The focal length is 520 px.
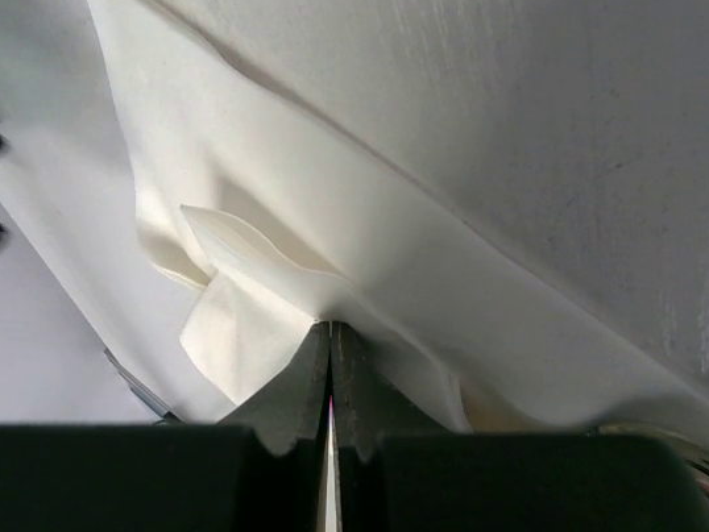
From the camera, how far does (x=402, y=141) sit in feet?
0.312

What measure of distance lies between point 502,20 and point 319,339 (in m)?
0.081

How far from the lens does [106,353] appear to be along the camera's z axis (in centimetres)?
75.1

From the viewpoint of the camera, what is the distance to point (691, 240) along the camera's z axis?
70 millimetres

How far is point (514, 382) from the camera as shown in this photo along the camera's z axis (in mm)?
111

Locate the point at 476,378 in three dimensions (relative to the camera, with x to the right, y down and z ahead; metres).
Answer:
(0.028, 0.026, 0.119)

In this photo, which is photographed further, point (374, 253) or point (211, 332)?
point (211, 332)

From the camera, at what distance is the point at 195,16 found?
0.116 metres

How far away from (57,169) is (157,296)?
0.097 metres

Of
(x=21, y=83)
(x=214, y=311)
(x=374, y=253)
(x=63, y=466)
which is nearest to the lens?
(x=63, y=466)

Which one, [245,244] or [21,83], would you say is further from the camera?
[21,83]

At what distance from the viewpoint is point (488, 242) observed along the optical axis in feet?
0.310

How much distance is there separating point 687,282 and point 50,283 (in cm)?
77.4

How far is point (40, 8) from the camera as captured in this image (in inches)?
7.40

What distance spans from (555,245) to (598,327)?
0.055ft

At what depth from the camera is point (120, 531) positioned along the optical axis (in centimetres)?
2.9

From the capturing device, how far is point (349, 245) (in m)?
0.121

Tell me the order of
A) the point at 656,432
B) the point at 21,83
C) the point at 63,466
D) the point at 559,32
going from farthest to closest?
the point at 21,83, the point at 656,432, the point at 559,32, the point at 63,466

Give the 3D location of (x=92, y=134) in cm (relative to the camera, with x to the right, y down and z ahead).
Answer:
(-11.9, -6.0, 22.7)

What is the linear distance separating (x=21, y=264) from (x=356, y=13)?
2.376 ft

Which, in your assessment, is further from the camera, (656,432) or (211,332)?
(211,332)

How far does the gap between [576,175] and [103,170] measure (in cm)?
23.4

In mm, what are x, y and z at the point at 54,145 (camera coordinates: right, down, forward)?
(-166, -67, 274)
